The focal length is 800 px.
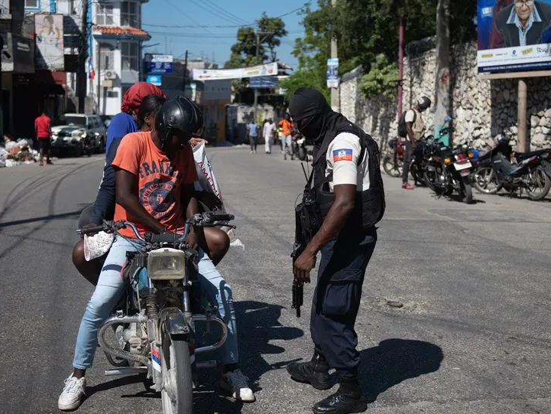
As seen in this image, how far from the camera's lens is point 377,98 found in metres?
30.1

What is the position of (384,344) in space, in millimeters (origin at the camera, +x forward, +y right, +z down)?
(5636, 769, 975)

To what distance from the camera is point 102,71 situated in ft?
210

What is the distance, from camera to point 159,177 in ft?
14.7

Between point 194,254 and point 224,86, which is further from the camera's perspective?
point 224,86

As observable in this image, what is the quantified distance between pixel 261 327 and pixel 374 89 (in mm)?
22715

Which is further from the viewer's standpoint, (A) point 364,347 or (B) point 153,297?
(A) point 364,347

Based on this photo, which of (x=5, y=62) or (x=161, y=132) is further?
(x=5, y=62)

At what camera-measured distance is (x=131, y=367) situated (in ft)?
14.0

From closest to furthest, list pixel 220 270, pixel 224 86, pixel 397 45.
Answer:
pixel 220 270 < pixel 397 45 < pixel 224 86

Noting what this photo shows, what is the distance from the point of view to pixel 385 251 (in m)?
9.30

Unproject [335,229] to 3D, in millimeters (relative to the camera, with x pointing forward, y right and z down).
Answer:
(4077, 309, 113)

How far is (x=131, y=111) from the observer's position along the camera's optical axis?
18.7 ft

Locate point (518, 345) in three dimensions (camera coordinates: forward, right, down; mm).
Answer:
(5576, 1707, 972)

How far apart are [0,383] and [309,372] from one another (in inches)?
72.2

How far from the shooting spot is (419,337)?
19.0ft

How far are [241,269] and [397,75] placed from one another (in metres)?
19.7

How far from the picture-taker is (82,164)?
1083 inches

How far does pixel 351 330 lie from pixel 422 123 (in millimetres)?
13194

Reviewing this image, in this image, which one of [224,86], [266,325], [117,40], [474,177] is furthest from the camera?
[224,86]

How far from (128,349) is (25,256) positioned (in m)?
4.96

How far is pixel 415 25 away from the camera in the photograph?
90.8 ft

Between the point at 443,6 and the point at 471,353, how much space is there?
16.9 metres
